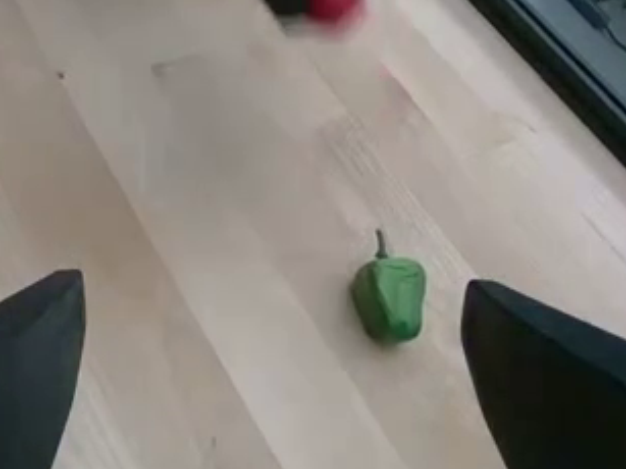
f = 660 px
In the depth comparison of point (98, 15) and point (7, 388), the closer one is point (7, 388).
In the depth comparison of point (319, 392) and point (616, 433), the closer one is point (616, 433).
In the depth comparison of point (435, 80) and point (190, 412), the closer one is point (190, 412).
In this image, the depth of point (251, 268) is roughly 29 cm.
distance from point (190, 412) to point (7, 388) is roughly 18 cm
